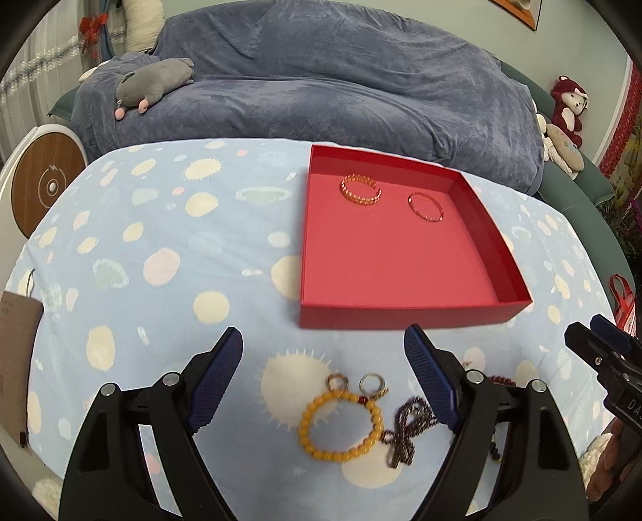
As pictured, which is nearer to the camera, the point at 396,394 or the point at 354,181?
the point at 396,394

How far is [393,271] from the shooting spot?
25.6 cm

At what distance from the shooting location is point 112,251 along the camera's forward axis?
0.736ft

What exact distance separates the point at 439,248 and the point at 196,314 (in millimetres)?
285

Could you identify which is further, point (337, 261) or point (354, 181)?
point (354, 181)

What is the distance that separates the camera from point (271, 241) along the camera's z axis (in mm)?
264

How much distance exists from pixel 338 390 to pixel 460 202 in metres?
0.326

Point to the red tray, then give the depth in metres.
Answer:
[405,316], 0.186 metres

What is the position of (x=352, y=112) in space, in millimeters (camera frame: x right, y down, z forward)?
(106, -511, 736)

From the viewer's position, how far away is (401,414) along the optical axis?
0.167m

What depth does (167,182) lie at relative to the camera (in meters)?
0.313

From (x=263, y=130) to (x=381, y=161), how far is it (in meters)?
0.580

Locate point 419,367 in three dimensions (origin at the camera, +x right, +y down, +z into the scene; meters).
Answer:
(0.043, 0.047, 0.094)

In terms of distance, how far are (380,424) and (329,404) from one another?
4.5 centimetres

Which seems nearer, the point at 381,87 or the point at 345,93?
the point at 345,93

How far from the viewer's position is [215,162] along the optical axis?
35.3cm

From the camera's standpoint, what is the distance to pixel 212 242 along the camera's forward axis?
253 mm

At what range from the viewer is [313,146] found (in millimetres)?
314
